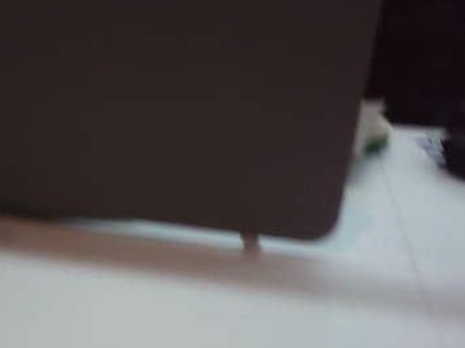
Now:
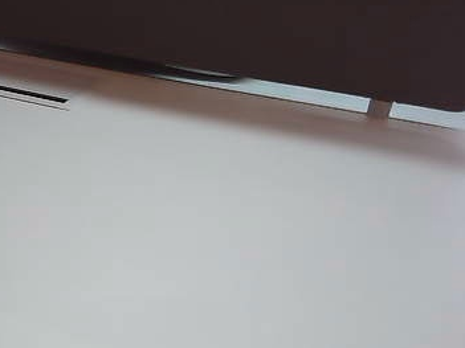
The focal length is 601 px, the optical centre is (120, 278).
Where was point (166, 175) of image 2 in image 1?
[74, 333]
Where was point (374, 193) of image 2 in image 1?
[247, 334]
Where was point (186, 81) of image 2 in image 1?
[87, 229]
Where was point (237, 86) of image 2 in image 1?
[131, 232]
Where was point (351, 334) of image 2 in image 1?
out of view
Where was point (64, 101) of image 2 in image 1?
out of view
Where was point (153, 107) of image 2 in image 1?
[60, 259]
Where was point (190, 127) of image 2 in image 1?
[93, 278]
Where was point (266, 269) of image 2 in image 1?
out of view
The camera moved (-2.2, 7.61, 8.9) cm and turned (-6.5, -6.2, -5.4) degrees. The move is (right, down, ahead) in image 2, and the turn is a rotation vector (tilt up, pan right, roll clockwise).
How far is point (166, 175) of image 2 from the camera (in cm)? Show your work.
In image 1: (74, 333)
Lens distortion: small
Without the rotation = (74, 333) rotated by (6.5, 6.2, 5.4) degrees = (137, 263)
Disparity in y = 263 - 175 = 88 px
Pixels from centre = 263 - 278 = -15 px
Depth = (focal length * move down - pixels from centre * move ahead) / disparity = (601 * 7.61 - (-15) * 8.9) / 88 = (4573.61 - (-133.5)) / 88 = 4707.11 / 88 = 53.5 cm
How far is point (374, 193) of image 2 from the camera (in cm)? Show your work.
In image 1: (247, 334)
Lens distortion: small
Without the rotation = (247, 334) rotated by (6.5, 6.2, 5.4) degrees = (313, 281)
Disparity in y = 281 - 193 = 88 px
Pixels from centre = 281 - 278 = 3 px
Depth = (focal length * move down - pixels from centre * move ahead) / disparity = (601 * 7.61 - 3 * 8.9) / 88 = (4573.61 - 26.7) / 88 = 4546.91 / 88 = 51.7 cm
